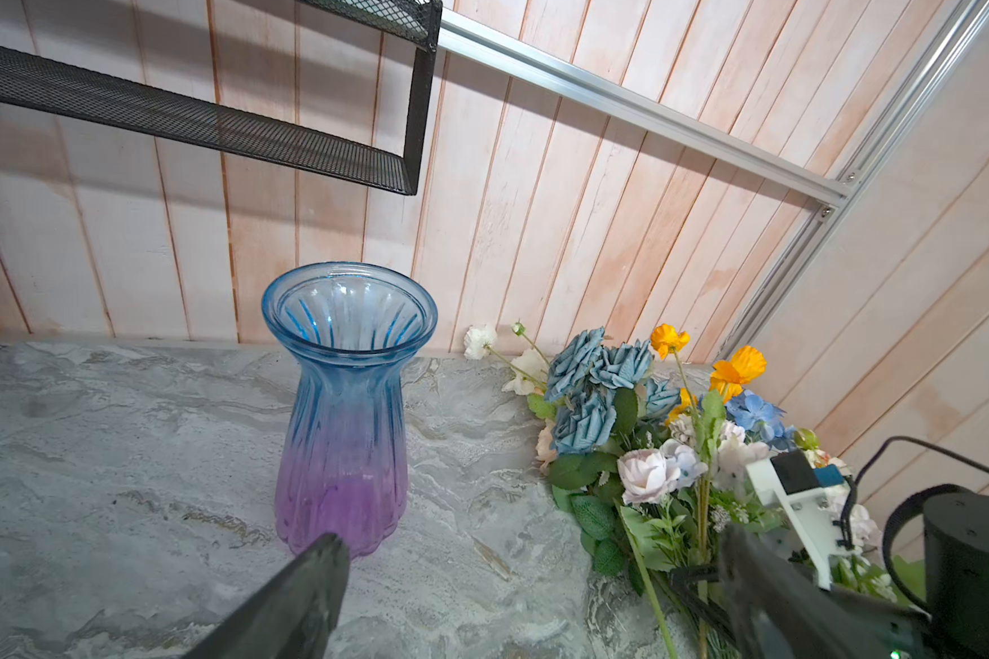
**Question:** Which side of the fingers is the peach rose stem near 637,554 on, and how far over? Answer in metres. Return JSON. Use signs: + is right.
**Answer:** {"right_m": 0.106}

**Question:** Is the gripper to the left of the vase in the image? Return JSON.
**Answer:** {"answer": false}

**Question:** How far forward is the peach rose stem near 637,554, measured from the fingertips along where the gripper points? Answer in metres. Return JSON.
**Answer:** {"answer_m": 0.175}

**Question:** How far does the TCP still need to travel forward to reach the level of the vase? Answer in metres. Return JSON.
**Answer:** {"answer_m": 0.186}

